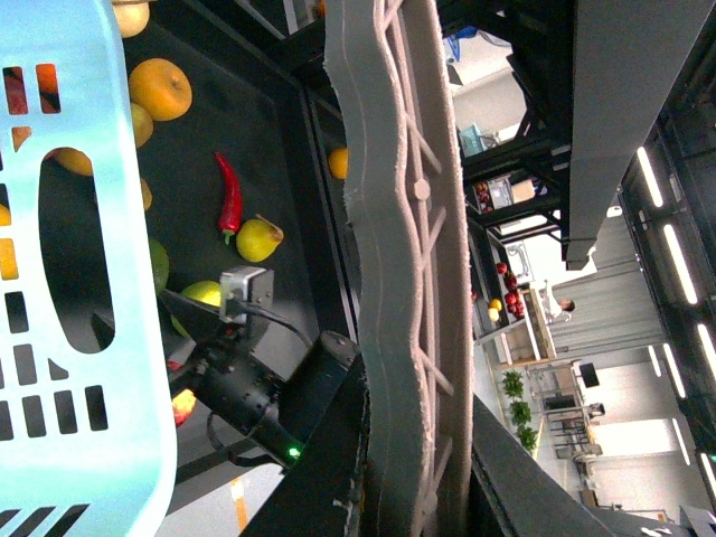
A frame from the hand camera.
The distance from the camera to the surface at (218, 251) is 27.7 inches.
The estimated depth of the surface at (238, 111) from the camera is 33.7 inches.
Looking at the surface at (446, 387) and the surface at (205, 338), what sits nearer the lens is the surface at (446, 387).
Checking the surface at (422, 41) against the surface at (280, 406), the one with less depth is the surface at (422, 41).
From the viewpoint of this photo, the surface at (360, 197) is 2.7 inches away.
